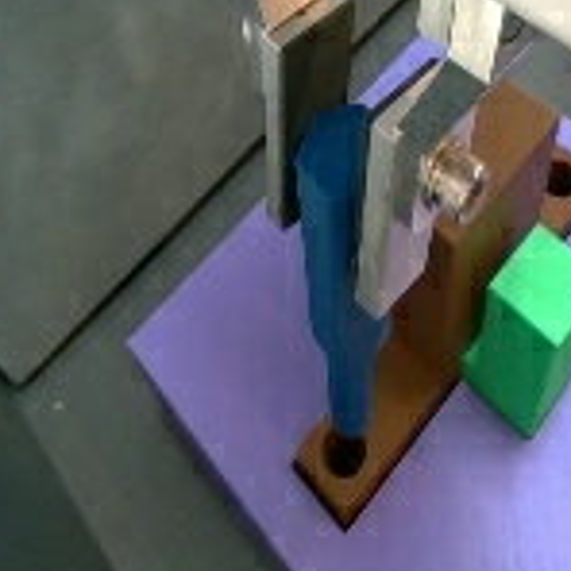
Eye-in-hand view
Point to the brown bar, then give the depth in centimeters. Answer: (x=441, y=341), 23.6 cm
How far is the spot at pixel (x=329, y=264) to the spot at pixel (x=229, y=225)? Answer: About 25.8 cm.
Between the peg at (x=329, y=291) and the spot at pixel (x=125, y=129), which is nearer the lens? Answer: The peg at (x=329, y=291).
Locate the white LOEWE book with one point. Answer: Not in the image.
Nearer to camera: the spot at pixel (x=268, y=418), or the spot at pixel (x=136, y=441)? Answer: The spot at pixel (x=268, y=418).
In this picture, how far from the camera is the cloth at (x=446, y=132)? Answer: No cloth in view.
